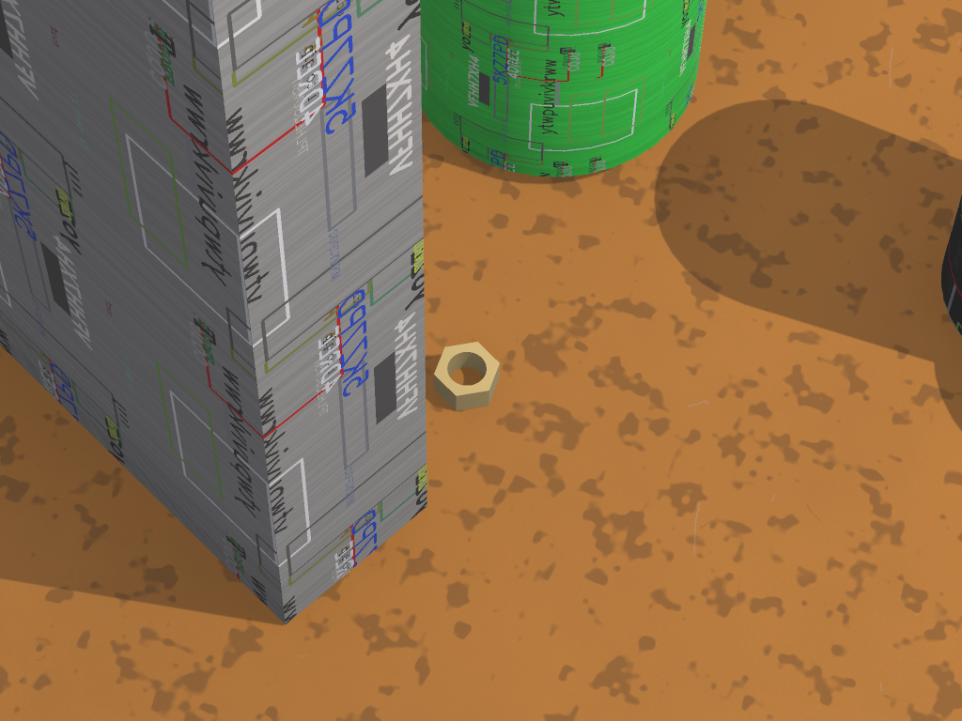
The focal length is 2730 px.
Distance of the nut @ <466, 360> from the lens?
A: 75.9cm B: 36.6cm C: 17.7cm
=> A
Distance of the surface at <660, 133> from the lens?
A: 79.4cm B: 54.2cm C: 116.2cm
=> A
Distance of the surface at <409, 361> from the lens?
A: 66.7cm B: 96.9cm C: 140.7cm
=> A
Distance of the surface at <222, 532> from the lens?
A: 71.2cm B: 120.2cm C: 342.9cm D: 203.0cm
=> A
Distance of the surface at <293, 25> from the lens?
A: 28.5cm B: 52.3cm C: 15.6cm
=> B
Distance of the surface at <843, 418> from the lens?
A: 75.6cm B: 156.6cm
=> A
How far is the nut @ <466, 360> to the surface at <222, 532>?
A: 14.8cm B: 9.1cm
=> B
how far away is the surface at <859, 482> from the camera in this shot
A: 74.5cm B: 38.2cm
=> A
